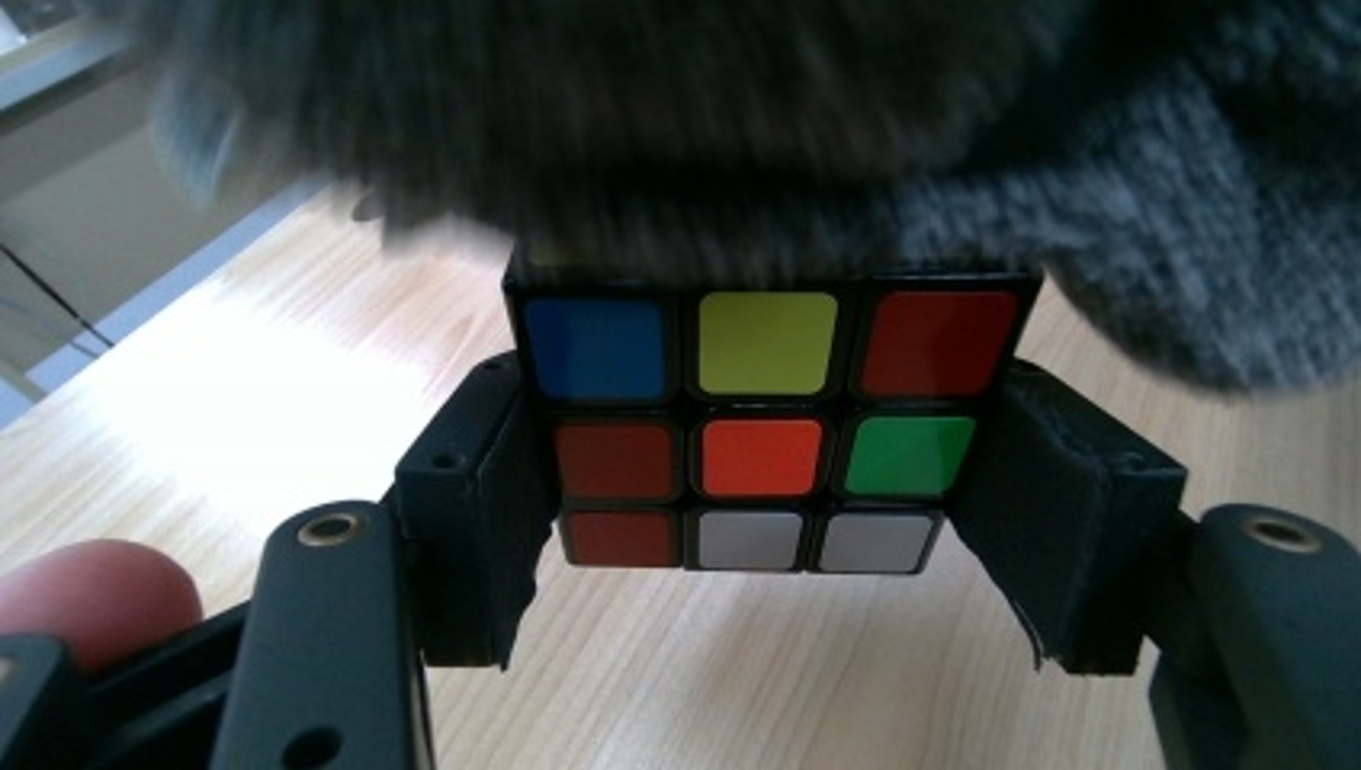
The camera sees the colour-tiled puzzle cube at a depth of 9.4 cm.
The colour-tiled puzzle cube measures 5.8 cm across.
